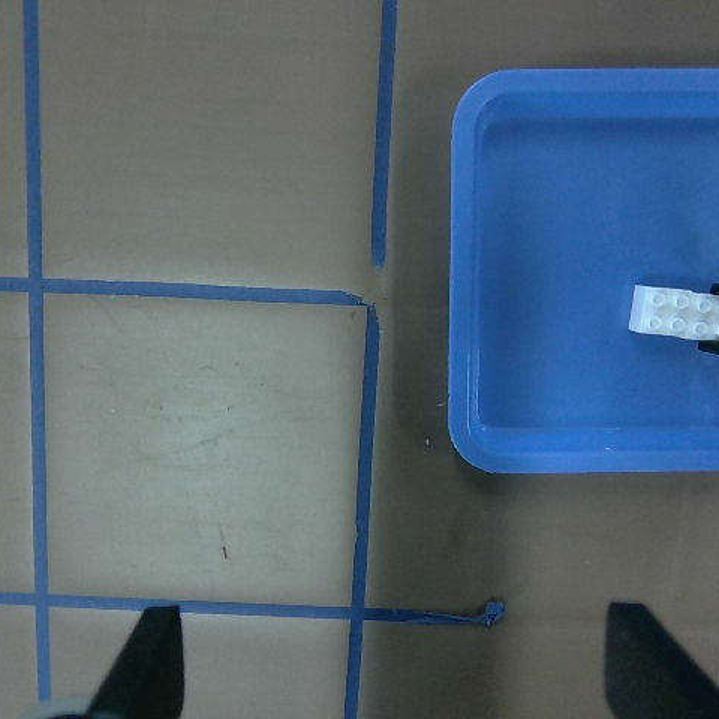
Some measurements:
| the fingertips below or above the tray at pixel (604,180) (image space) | below |
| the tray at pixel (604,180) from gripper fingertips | 40.5cm |
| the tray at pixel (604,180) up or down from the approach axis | up |
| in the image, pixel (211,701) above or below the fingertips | below |
